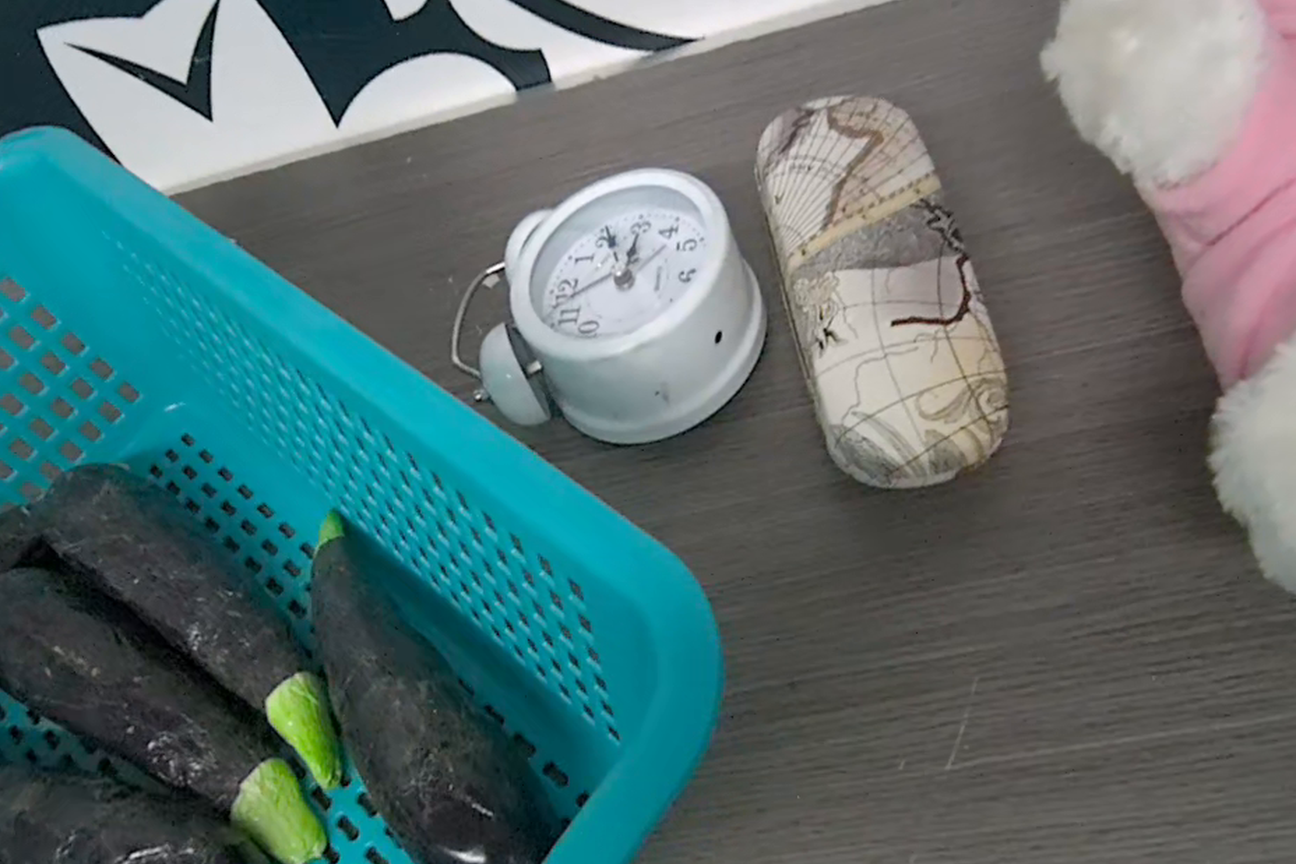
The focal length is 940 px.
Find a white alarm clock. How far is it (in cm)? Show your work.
Pixel: (638, 300)
Edges: (501, 273), (765, 337)
Apparent size = sqrt((765 - 501)**2 + (337 - 273)**2) = 272 px
True size ~ 9.7 cm
Distance = focal length * true size / apparent size = 940 * 9.7 / 272 = 33.5 cm
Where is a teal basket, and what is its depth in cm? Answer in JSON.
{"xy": [652, 631], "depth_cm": 20.0}
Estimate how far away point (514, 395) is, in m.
0.338
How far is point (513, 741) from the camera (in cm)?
29.2
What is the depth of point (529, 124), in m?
0.444
